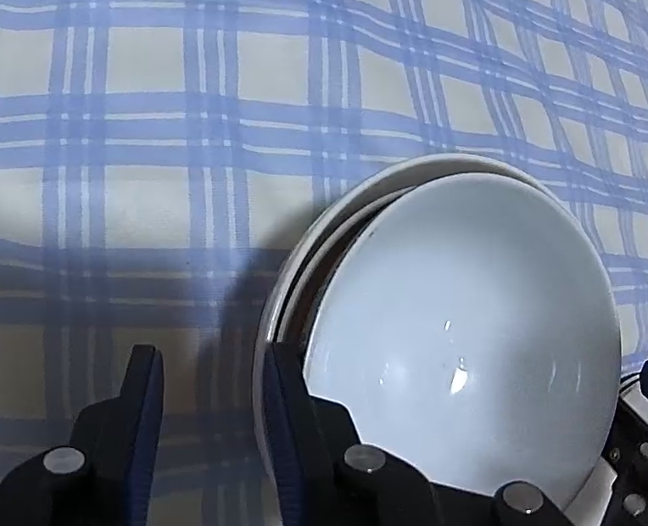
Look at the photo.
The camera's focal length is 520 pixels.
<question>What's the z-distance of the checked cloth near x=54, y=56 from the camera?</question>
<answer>Approx. 16.1 cm</answer>
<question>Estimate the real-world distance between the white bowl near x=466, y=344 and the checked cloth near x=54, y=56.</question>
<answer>Approx. 17.9 cm</answer>
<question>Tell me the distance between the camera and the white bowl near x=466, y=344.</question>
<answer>Approx. 17.4 cm</answer>
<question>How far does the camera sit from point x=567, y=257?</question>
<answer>Approx. 16.1 cm</answer>
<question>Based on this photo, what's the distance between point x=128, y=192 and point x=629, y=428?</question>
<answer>Approx. 18.8 cm</answer>
